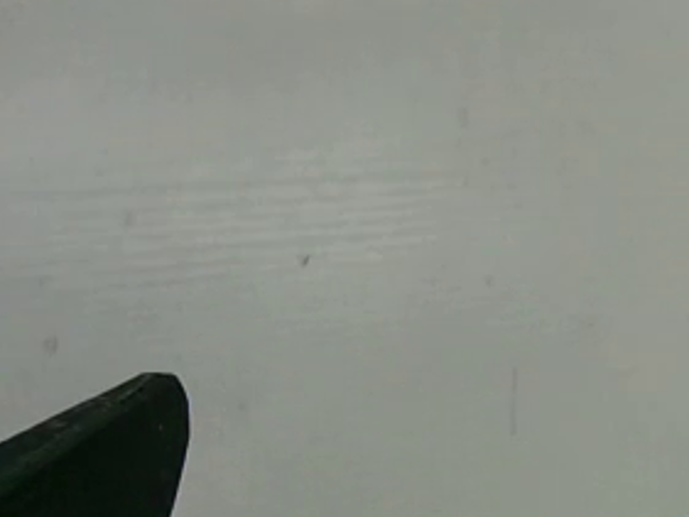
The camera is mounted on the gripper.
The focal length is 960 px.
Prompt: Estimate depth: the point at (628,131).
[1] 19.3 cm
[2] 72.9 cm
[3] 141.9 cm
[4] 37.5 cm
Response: [4] 37.5 cm

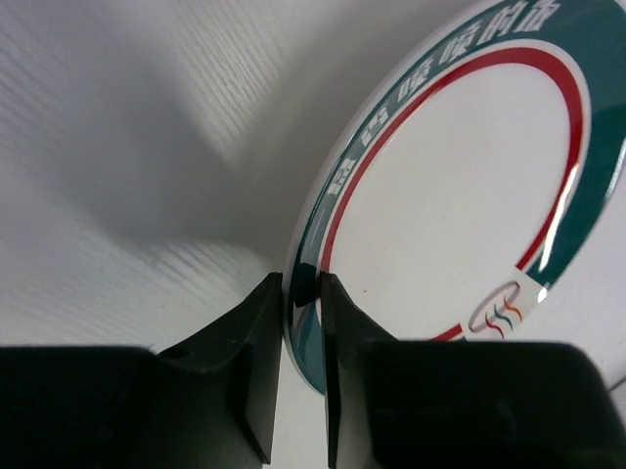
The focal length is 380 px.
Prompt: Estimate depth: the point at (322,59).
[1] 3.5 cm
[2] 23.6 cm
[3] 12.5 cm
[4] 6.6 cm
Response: [3] 12.5 cm

